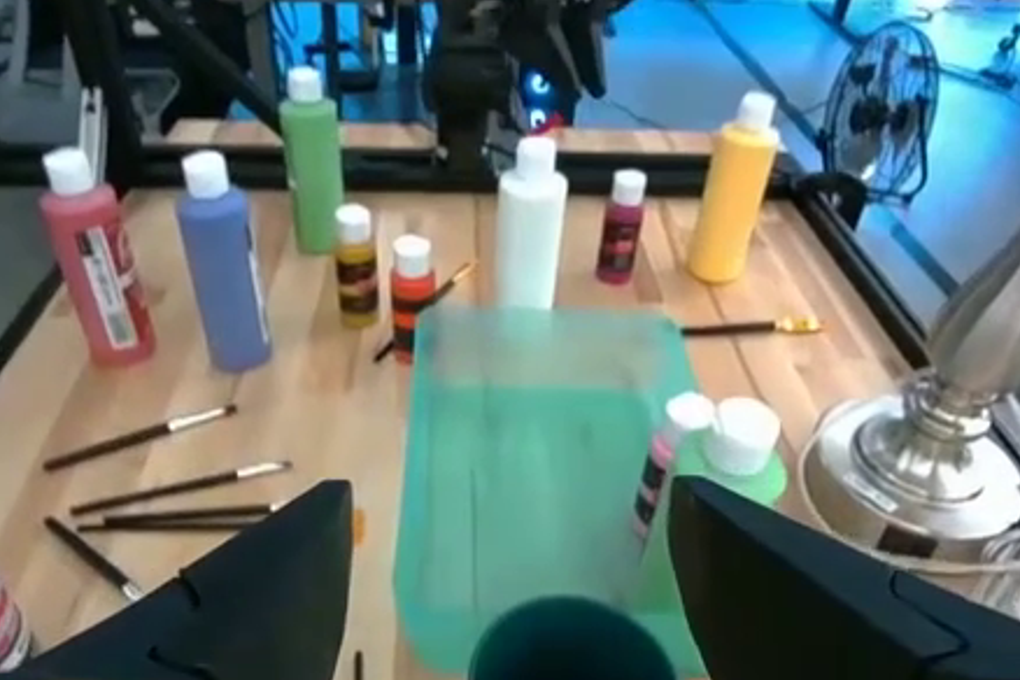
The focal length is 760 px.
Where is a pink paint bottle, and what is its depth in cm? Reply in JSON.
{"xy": [690, 408], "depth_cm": 41.6}
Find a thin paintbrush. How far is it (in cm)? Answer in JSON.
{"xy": [469, 266], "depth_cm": 71.1}
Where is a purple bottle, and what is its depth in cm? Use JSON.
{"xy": [215, 203], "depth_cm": 49.9}
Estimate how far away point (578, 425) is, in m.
0.552
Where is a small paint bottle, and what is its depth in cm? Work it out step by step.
Pixel: (629, 182)
Opposite edges: (614, 284), (630, 170)
Size in pixels = √((630 - 614)² + (284 - 170)²) = 115 px
Physical size ≈ 10.3 cm
Distance from the camera = focal length · physical size / size in pixels = 760 · 10.3 / 115 = 68.1 cm
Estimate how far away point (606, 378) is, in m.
0.574
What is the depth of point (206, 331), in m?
0.566
